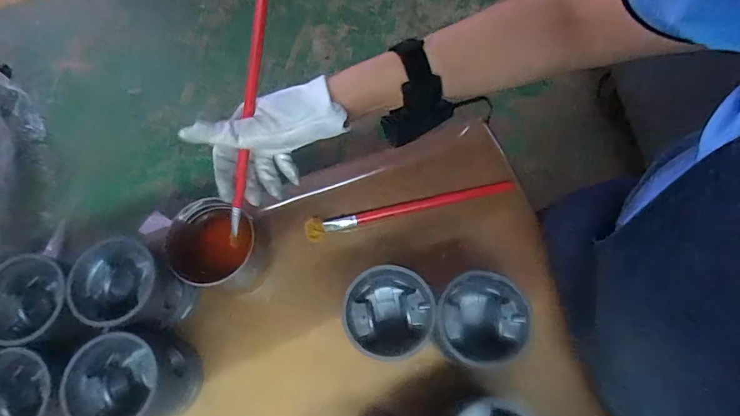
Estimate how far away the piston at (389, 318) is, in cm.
47.1
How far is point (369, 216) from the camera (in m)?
0.552
